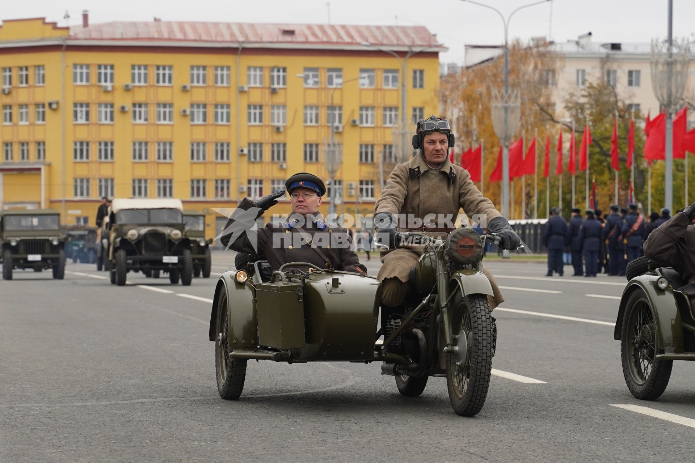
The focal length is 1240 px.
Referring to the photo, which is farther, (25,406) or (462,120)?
(462,120)

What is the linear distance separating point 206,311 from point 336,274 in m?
10.4

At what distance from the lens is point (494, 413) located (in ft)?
24.5

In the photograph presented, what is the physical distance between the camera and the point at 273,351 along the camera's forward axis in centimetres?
794

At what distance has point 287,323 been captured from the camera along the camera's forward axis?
25.1ft

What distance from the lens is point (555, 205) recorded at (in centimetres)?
7631

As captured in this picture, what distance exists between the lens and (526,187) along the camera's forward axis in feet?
230

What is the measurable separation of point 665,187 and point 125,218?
1515cm

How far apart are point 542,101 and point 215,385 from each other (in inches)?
2387

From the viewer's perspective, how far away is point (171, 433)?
6.80m

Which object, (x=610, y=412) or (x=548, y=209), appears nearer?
(x=610, y=412)

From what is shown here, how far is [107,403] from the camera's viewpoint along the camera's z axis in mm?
8078

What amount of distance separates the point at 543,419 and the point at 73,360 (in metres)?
5.26

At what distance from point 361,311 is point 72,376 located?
11.0 feet

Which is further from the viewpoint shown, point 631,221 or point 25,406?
point 631,221

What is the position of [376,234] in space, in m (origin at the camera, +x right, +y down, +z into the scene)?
(0.18, 0.02, 7.66)

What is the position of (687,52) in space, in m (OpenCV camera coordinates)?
(9.12, -4.80, 33.22)

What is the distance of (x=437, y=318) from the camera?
7547 millimetres

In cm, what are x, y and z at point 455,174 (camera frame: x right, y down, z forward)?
(71, -37, 815)

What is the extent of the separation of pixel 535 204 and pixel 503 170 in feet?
35.9

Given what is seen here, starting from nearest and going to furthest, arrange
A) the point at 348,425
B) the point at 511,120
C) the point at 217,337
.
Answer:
1. the point at 348,425
2. the point at 217,337
3. the point at 511,120

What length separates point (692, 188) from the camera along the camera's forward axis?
216 ft

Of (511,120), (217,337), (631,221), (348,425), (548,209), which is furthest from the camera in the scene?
(548,209)
